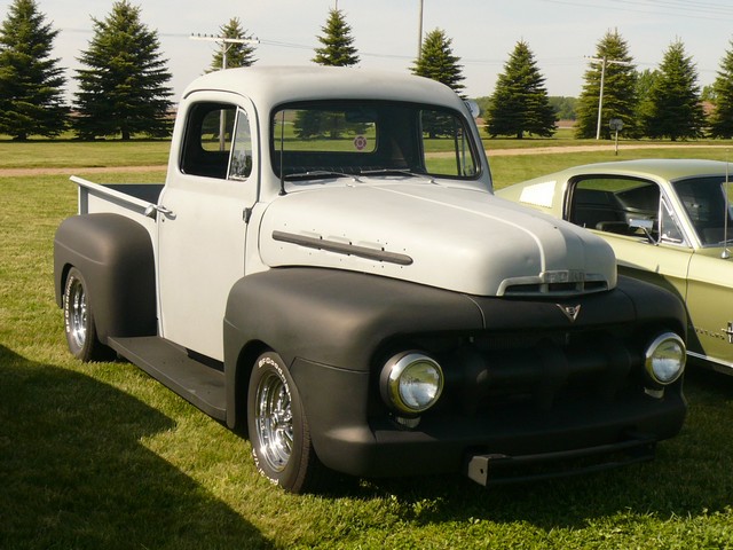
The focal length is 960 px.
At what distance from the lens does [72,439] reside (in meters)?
5.14

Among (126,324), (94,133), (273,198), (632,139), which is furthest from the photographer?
(632,139)

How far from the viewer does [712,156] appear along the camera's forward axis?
3741cm

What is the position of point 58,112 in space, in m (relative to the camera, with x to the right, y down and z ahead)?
(-16.78, -8.85, 52.53)

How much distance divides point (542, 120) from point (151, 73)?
25.3m

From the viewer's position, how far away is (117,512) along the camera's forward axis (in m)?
4.21

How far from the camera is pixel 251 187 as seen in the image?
5.11 meters

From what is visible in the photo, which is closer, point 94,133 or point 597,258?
point 597,258

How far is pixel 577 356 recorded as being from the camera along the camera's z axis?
423 cm

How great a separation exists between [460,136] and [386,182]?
707 mm

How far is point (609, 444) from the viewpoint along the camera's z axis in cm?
428

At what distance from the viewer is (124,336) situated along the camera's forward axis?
20.0 feet

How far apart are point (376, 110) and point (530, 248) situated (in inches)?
67.2

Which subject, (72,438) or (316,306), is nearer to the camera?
(316,306)

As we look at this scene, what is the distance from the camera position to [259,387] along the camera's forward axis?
14.9 feet

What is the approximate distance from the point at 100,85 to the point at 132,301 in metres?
52.1

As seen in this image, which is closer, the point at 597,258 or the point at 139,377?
the point at 597,258

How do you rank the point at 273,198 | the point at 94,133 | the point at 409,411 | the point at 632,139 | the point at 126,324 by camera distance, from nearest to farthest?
the point at 409,411 → the point at 273,198 → the point at 126,324 → the point at 94,133 → the point at 632,139

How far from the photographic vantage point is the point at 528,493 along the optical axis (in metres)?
4.58

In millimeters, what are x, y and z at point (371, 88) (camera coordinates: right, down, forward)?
(30, -1072, 5543)

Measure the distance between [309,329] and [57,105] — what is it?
2056 inches

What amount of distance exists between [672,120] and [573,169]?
5893cm

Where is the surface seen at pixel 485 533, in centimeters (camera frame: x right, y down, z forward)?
(51, 111, 412)
